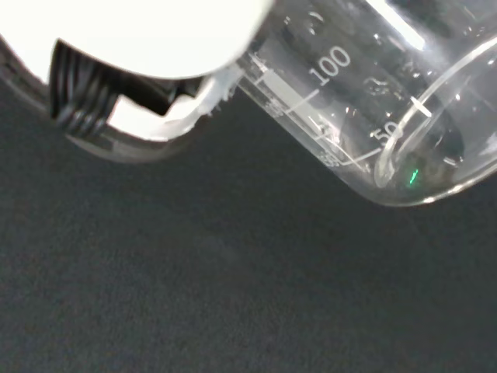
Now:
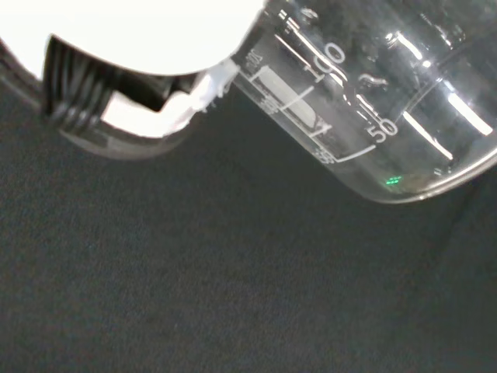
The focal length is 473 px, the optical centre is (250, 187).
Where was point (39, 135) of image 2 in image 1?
[57, 189]
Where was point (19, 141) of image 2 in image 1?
[37, 195]
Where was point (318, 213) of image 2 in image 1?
[370, 274]
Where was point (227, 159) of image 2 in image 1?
[252, 209]
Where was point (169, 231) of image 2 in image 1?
[189, 293]
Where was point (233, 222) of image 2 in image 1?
[263, 284]
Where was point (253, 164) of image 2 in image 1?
[283, 214]
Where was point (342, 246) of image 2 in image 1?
[407, 318]
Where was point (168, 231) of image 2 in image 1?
[187, 293]
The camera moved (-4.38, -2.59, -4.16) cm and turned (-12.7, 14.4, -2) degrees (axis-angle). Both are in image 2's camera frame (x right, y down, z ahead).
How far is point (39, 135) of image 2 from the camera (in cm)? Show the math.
Same point in image 1: (57, 189)
Lens distortion: small
With the camera's turn undone = (57, 189) rotated by (12.7, -14.4, 2) degrees = (-108, 63)
Parallax in x = -108 - 39 = -147 px
Pixels from centre = -108 - 250 = -358 px
Depth = (focal length · move right - pixels from centre · move ahead) / parallax = (473 · (-4.38) - (-358) · (-4.16)) / (-147) = (-2071.74 - 1489.28) / (-147) = -3561.02 / (-147) = 24.2 cm
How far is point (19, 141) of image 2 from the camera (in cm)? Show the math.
Same point in image 1: (37, 195)
Lens distortion: small
With the camera's turn undone = (37, 195) rotated by (12.7, -14.4, 2) degrees = (-135, 69)
Parallax in x = -135 - 19 = -154 px
Pixels from centre = -135 - 250 = -385 px
Depth = (focal length · move right - pixels from centre · move ahead) / parallax = (473 · (-4.38) - (-385) · (-4.16)) / (-154) = (-2071.74 - 1601.6) / (-154) = -3673.34 / (-154) = 23.9 cm
